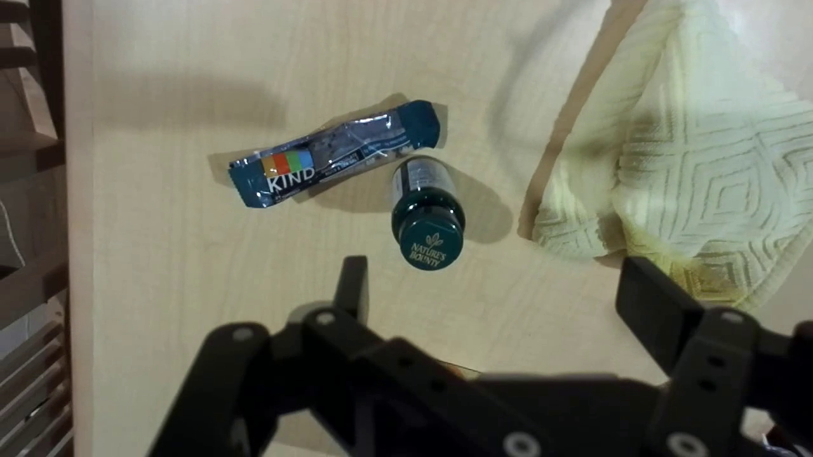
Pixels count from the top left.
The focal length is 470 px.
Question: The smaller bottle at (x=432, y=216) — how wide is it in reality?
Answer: I'd estimate 4.7 centimeters.

